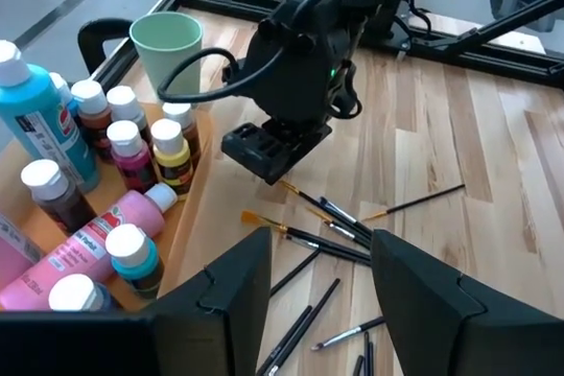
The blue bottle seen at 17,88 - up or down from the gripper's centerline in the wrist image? up
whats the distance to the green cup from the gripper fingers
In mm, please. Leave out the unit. 425
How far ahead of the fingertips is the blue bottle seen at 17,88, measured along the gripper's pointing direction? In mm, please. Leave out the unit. 180
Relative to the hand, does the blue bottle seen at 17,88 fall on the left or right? left
